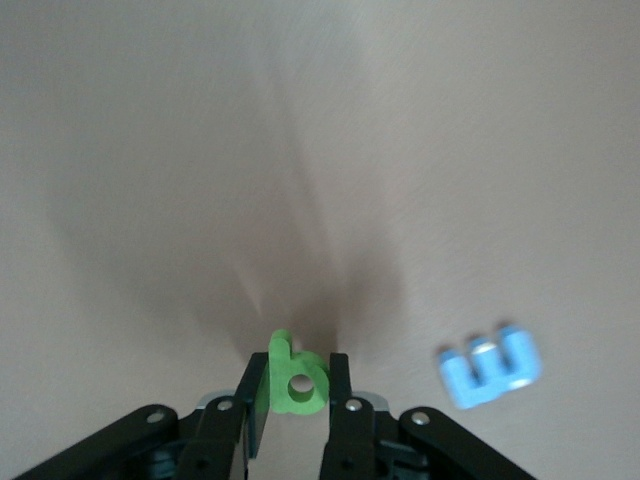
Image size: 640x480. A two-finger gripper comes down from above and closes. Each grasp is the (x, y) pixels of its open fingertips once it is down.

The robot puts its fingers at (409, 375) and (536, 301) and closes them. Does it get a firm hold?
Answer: No

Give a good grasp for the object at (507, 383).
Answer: [[432, 387], [543, 347]]

